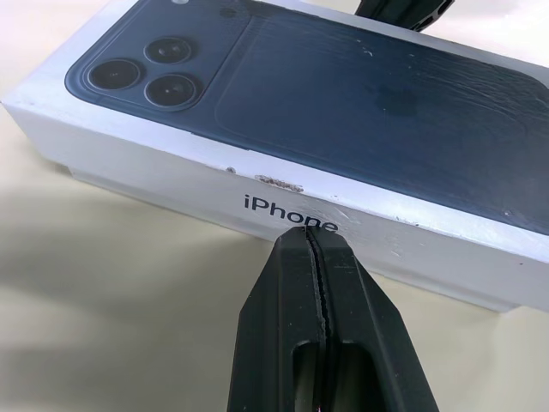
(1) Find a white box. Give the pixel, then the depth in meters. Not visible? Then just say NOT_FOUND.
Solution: (111, 183), 0.124 meters
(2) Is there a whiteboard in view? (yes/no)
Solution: no
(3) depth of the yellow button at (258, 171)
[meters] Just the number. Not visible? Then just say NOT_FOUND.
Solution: NOT_FOUND
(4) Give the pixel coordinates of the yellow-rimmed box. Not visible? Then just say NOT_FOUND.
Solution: NOT_FOUND
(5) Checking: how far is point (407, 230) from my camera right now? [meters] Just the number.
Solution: 0.089
